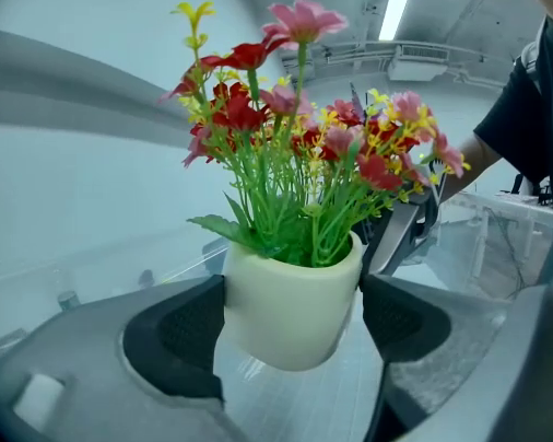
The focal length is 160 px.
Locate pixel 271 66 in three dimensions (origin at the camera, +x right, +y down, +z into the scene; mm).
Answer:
(-114, -1845, 1479)

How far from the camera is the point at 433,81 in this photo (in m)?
1.610

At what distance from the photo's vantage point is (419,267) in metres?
0.472

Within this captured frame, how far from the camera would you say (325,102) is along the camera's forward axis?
249.4cm

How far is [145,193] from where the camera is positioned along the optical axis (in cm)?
58.3

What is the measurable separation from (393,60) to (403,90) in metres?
0.661

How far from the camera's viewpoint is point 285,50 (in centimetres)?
163.3

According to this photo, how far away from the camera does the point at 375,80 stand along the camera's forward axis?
204.3 cm

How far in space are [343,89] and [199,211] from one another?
3227mm

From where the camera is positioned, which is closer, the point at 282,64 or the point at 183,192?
the point at 183,192

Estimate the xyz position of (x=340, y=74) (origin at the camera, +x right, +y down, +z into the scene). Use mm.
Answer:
(1136, -2693, 2189)

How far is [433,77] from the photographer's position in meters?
1.441

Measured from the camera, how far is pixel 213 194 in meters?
0.971

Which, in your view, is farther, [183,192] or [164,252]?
[183,192]

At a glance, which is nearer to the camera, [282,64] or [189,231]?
[189,231]

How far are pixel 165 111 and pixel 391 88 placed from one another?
3540 millimetres

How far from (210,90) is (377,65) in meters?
3.334

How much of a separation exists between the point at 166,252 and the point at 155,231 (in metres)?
0.102

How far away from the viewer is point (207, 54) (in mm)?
596

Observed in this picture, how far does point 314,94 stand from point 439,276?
132.00 inches

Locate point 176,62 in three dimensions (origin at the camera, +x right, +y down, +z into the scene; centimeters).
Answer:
(-45.0, -63.5, 45.5)
